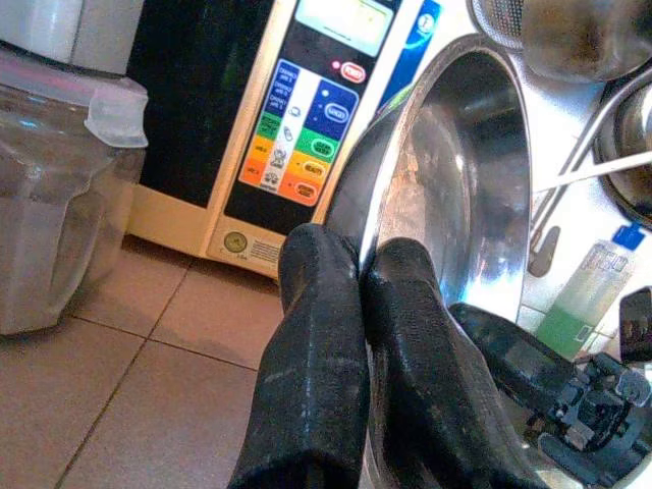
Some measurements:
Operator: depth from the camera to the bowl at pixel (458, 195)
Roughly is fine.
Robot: 0.23m
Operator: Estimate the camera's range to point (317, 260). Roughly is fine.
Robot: 0.08m
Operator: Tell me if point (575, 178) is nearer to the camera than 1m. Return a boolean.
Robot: True
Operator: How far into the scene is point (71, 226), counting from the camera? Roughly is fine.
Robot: 0.20m
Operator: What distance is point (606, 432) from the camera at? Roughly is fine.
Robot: 0.18m
